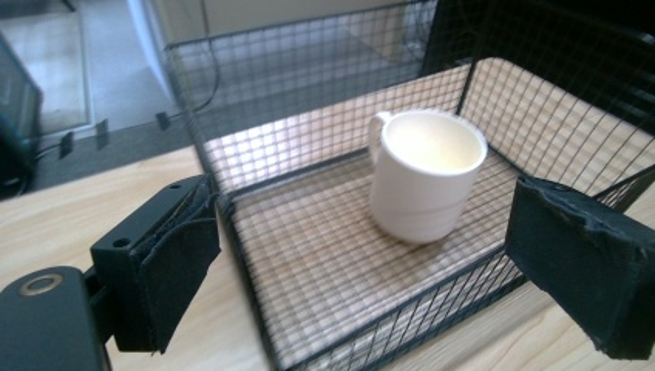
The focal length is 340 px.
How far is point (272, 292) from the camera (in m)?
0.28
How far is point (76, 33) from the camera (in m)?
2.12
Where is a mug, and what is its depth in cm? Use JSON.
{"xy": [424, 186], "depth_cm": 24.8}
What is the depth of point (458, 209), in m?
0.28
